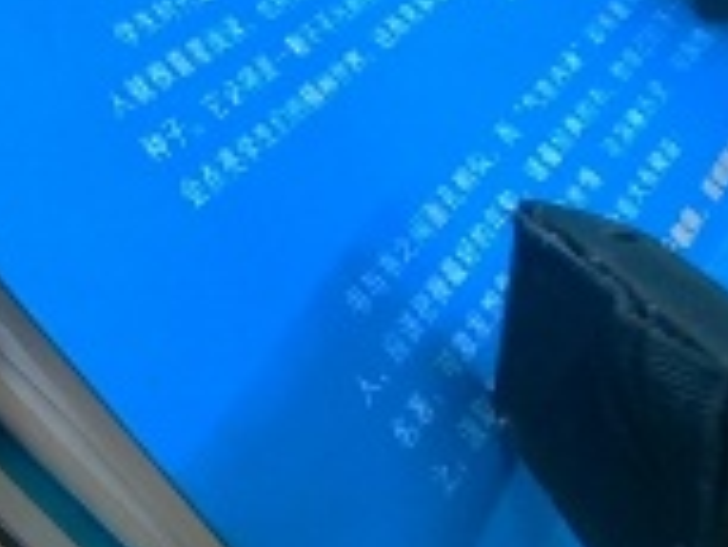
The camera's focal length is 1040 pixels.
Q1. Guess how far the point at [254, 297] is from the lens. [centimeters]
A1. 9.3 cm

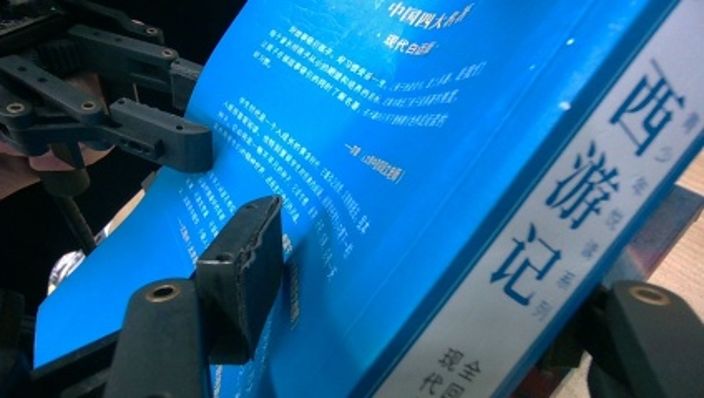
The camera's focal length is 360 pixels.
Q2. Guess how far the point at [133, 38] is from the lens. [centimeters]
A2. 18.9 cm

